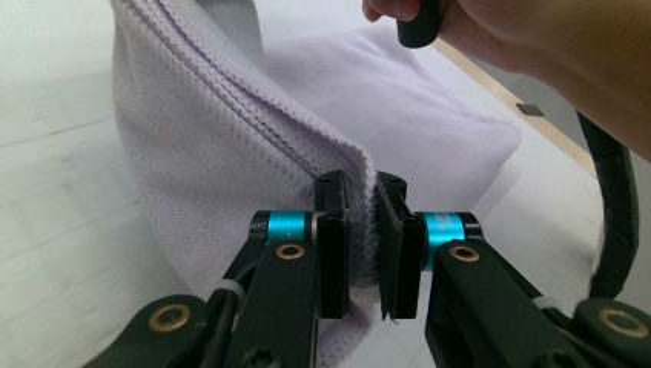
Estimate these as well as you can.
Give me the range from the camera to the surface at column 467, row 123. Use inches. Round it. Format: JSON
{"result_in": 13}
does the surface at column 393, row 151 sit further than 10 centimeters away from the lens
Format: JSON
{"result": true}
